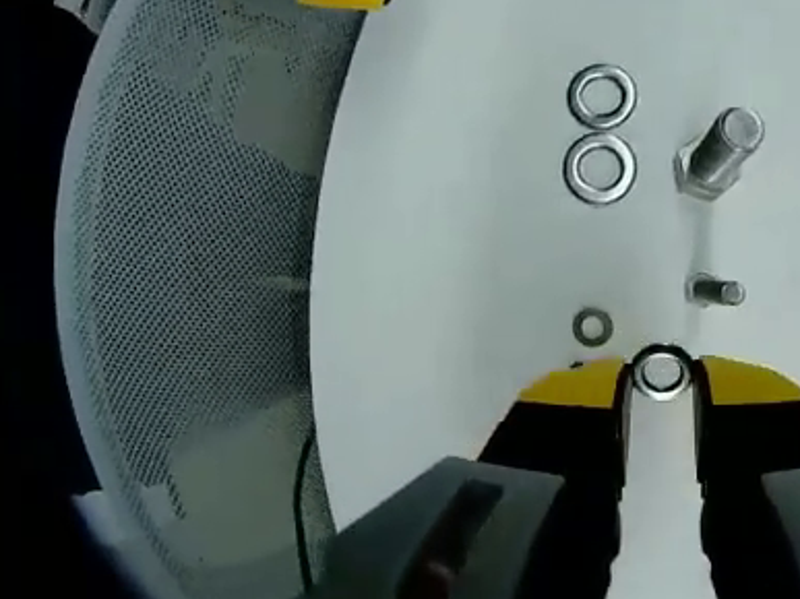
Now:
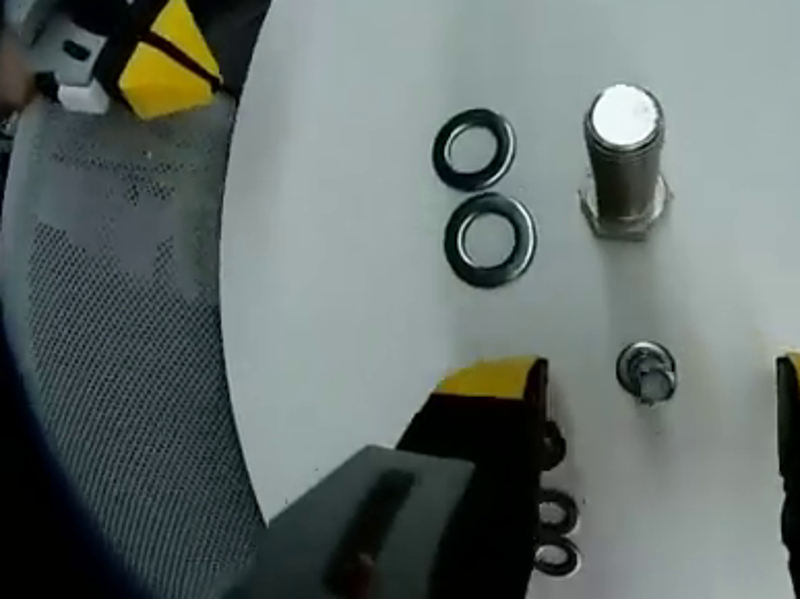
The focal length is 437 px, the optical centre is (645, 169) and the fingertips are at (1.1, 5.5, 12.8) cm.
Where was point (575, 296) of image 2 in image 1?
[654, 226]
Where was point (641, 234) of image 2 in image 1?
[712, 197]
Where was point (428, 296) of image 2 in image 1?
[542, 199]
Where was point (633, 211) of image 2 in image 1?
[713, 181]
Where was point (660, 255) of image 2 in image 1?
[717, 213]
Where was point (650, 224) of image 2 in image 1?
[720, 192]
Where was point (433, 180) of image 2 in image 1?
[563, 110]
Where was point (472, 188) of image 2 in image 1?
[593, 126]
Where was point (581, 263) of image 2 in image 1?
[665, 204]
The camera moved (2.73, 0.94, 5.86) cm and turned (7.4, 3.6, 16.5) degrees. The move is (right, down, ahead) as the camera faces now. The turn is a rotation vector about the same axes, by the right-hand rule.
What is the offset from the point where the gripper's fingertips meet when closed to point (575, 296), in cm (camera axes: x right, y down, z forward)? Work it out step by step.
Match in image 1: (654, 226)
Lens distortion: small
With the camera's turn undone = (654, 226) rotated by (-7.4, -3.6, -16.5) degrees = (651, 283)
Shift in x = 651 - 575 = 76 px
Pixels from centre = 651 - 645 = 6 px
Depth = (focal length × move right - pixels from centre × move ahead) / shift = (437 × 2.73 - 6 × 5.86) / 76 = (1193.01 - 35.16) / 76 = 1157.85 / 76 = 15.2 cm
Right of the camera ≈ -2.5 cm
Down from the camera ≈ 4.6 cm
From the fingertips = (right, down, depth) - fingertips = (-2.5, 4.6, 15.2) - (1.1, 5.5, 12.8) = (-3.6, -0.9, 2.4) cm
Would the fingertips close on that exact spot? no
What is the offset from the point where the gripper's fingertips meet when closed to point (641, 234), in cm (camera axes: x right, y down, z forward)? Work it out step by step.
Match in image 1: (712, 197)
Lens distortion: small
With the camera's turn undone = (712, 197) rotated by (-7.4, -3.6, -16.5) degrees = (699, 237)
Shift in x = 699 - 641 = 58 px
Pixels from centre = 699 - 645 = 54 px
Depth = (focal length × move right - pixels from centre × move ahead) / shift = (437 × 2.73 - 54 × 5.86) / 58 = (1193.01 - 316.44) / 58 = 876.57 / 58 = 15.1 cm
Right of the camera = (x - centre x) × depth / focal length = (641 - 645) × 15.1 / 437 = -0.1 cm
Down from the camera = (y - centre y) × depth / focal length = (234 - 169) × 15.1 / 437 = 2.2 cm
From the fingertips = (right, down, depth) - fingertips = (-0.1, 2.2, 15.1) - (1.1, 5.5, 12.8) = (-1.2, -3.3, 2.3) cm
Would the fingertips close on that exact spot? no
